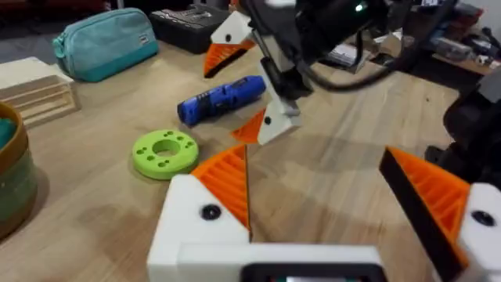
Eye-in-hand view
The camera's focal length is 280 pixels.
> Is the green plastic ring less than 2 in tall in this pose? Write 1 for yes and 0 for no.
1
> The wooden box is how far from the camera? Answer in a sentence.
I'd say 16.7 in.
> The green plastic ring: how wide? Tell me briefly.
3.3 in
